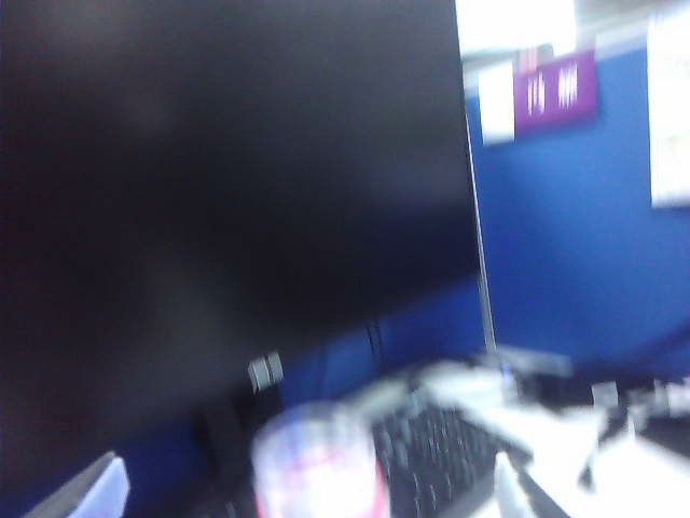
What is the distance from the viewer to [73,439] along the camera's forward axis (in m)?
0.32

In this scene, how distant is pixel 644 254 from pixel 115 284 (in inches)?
22.89

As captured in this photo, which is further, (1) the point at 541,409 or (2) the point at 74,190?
(1) the point at 541,409

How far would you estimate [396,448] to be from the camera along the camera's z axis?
45.8 centimetres

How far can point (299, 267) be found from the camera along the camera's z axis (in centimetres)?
42.1

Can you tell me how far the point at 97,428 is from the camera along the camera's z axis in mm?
328

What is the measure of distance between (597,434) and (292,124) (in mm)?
397

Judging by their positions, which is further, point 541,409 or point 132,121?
point 541,409

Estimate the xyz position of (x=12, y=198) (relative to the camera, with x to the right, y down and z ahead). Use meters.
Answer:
(-0.199, -0.036, 0.286)

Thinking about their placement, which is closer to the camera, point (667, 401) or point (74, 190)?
point (74, 190)

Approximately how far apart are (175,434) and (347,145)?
33.1 cm

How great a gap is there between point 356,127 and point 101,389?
11.60 inches

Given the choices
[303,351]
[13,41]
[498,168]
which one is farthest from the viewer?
[498,168]

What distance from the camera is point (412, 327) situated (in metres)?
0.77

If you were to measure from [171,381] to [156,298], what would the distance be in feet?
0.21

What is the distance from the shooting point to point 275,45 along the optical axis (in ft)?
1.28

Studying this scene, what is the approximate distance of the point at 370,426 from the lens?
49.3 cm

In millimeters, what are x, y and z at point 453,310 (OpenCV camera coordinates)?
(168, 85, 830)

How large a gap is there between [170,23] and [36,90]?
0.326 feet

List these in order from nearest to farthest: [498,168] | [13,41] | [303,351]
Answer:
[13,41] → [303,351] → [498,168]

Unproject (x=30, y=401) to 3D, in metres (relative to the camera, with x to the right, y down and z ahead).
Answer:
(-0.198, 0.087, 0.301)

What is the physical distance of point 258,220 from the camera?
0.39m

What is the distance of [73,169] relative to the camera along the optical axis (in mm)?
306
